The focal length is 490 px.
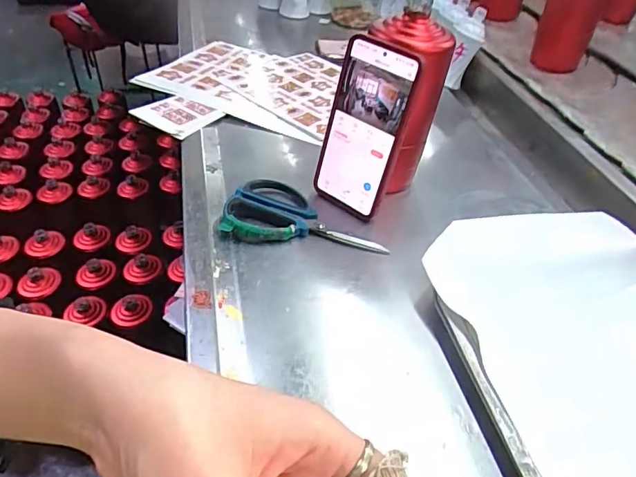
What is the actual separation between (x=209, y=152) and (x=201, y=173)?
0.062m

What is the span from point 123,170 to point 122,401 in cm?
119.0

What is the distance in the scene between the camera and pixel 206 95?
686mm

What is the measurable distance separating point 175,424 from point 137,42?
1613mm

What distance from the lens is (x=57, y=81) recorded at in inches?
82.09

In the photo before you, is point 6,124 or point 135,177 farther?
point 6,124

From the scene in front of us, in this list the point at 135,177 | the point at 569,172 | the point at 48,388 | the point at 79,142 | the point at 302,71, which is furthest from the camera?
the point at 79,142

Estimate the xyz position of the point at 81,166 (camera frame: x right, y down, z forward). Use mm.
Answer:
(-605, -185, 1256)

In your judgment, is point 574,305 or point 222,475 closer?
point 222,475

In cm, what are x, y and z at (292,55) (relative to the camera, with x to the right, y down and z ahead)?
(-4.3, -31.3, 84.0)

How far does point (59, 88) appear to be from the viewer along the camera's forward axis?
2082 mm

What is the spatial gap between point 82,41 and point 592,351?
160.7 cm

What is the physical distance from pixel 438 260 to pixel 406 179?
13.5 centimetres

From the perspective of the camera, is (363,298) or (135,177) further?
(135,177)

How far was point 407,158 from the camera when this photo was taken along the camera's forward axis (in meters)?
0.528

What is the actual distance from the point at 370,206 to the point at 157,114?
302 mm

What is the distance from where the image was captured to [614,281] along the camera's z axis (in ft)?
1.472

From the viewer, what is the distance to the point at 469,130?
2.478ft

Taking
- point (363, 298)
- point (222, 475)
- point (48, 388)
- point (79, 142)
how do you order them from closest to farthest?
1. point (222, 475)
2. point (48, 388)
3. point (363, 298)
4. point (79, 142)

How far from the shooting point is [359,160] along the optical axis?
499 millimetres

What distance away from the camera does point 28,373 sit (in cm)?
21.0

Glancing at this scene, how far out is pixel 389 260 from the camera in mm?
469

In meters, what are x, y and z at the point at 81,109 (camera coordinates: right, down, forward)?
(-0.697, -0.381, 1.447)
